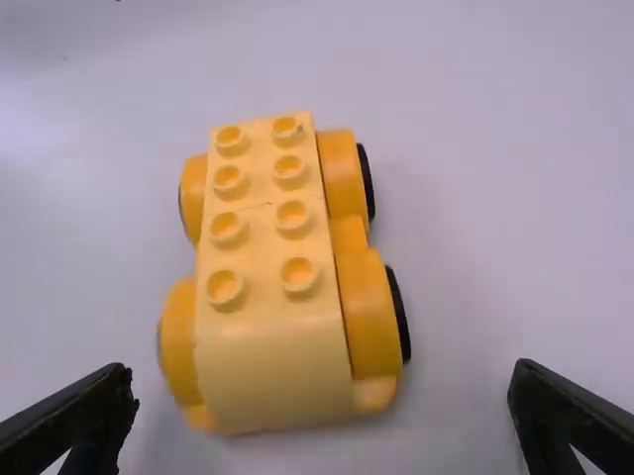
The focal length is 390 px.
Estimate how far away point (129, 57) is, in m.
0.231
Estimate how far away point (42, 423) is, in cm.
6.6
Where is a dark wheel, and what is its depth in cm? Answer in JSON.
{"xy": [401, 321], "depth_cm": 9.0}
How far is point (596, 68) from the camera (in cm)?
17.1
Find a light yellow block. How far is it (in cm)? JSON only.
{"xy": [271, 350], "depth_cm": 7.9}
